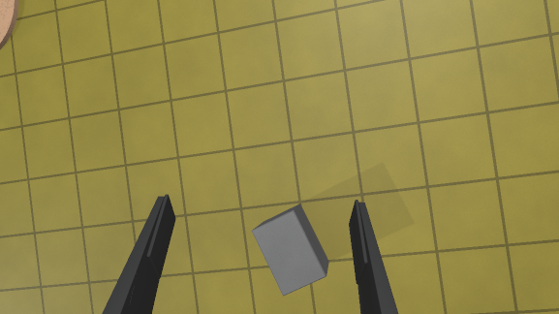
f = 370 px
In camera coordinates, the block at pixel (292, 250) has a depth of 22.3 cm.
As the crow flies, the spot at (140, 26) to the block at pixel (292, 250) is 19.8 cm.
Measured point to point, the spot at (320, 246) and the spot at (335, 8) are 16.2 cm apart.
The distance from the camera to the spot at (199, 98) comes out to 27.1 cm.
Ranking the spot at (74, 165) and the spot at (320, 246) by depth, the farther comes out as the spot at (74, 165).
